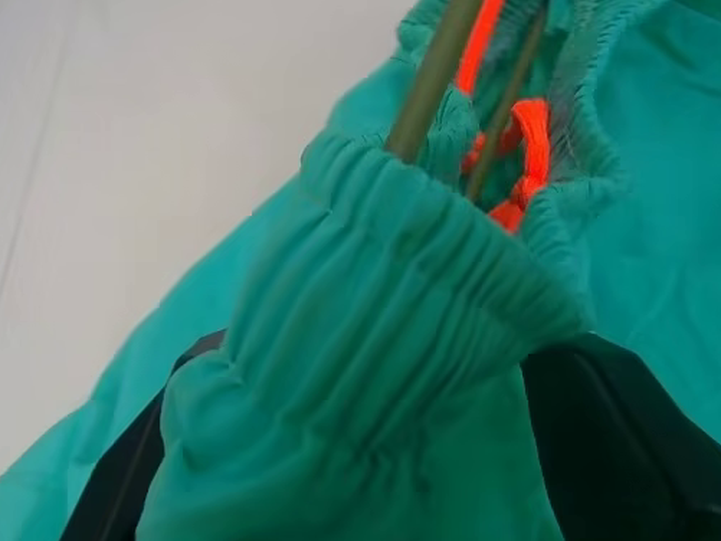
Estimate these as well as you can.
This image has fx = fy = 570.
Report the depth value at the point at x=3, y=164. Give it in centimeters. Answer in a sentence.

The image puts the point at x=3, y=164 at a depth of 33.0 centimetres.

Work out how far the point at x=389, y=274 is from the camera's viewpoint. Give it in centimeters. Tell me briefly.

The depth of the point at x=389, y=274 is 6.1 centimetres.

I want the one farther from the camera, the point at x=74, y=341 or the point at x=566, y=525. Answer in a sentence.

Of the point at x=74, y=341 and the point at x=566, y=525, the more distant from the viewpoint is the point at x=74, y=341.

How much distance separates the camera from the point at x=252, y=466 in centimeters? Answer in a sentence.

The z-distance from the camera to the point at x=252, y=466 is 6.0 centimetres.

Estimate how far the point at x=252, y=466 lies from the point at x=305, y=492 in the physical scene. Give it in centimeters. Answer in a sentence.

As the crow flies, the point at x=305, y=492 to the point at x=252, y=466 is 0.6 centimetres.

